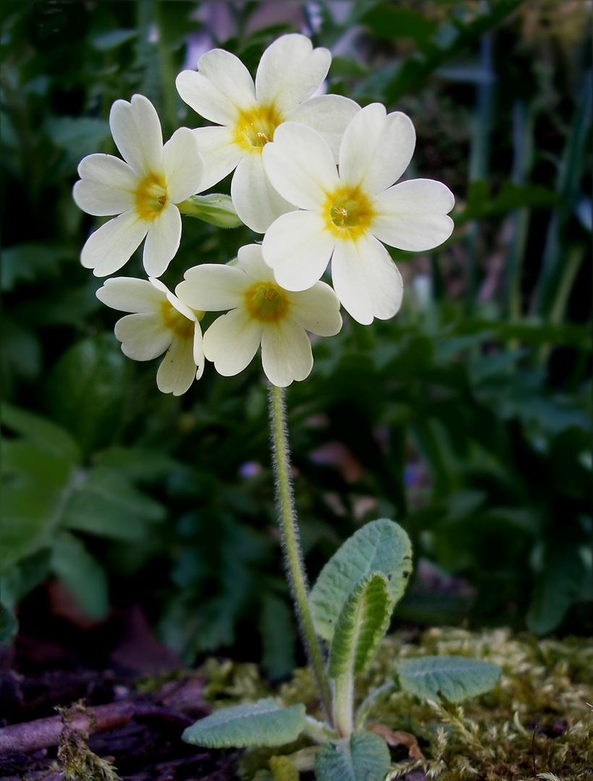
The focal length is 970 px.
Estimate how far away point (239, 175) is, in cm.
11.7
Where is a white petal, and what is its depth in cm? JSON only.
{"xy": [367, 280], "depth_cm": 11.4}
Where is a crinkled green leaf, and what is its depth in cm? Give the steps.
Pixel: (249, 725)
Edges: (183, 735), (303, 718)
Size in pixels = √((303 - 183)² + (735 - 718)²) = 121 px
Physical size ≈ 1.5 cm
Depth = focal length · physical size / size in pixels = 970 · 1.5 / 121 = 12.0 cm
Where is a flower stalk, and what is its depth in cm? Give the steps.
Pixel: (293, 544)
Edges: (272, 385), (326, 718)
Size in pixels = √((326 - 272)² + (718 - 385)²) = 337 px
Physical size ≈ 4.4 cm
Depth = focal length · physical size / size in pixels = 970 · 4.4 / 337 = 12.7 cm
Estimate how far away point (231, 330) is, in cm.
11.7
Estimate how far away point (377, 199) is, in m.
0.117
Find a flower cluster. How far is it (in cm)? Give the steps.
Pixel: (273, 196)
Edges: (98, 296), (414, 137)
Size in pixels = √((414 - 98)² + (296 - 137)²) = 354 px
Physical size ≈ 4.2 cm
Depth = focal length · physical size / size in pixels = 970 · 4.2 / 354 = 11.5 cm
